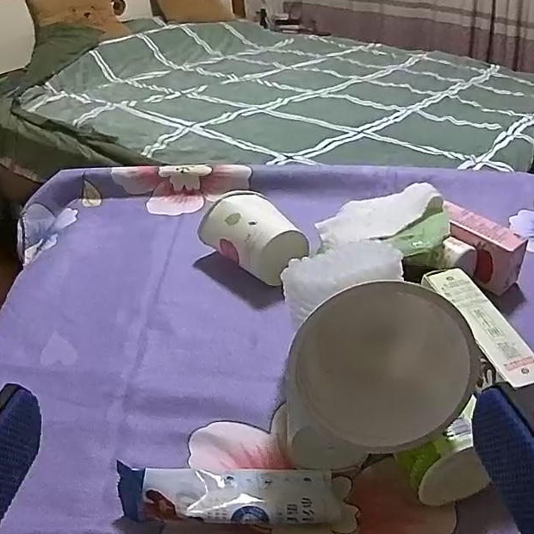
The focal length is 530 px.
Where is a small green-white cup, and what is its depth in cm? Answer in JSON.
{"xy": [443, 468], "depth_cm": 24.8}
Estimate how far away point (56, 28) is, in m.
2.031
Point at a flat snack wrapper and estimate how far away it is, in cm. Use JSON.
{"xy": [228, 495], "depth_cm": 26.5}
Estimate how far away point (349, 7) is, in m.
3.279
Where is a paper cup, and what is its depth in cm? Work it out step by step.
Pixel: (250, 235)
Opposite edges: (235, 264), (274, 207)
Apparent size = √((274 - 235)² + (264 - 207)²) = 69 px
Real size ≈ 6.3 cm
Distance from the camera = focal length × real size / apparent size = 530 × 6.3 / 69 = 48.4 cm
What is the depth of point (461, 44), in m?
2.913
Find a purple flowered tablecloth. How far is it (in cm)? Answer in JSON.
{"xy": [99, 334], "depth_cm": 41.5}
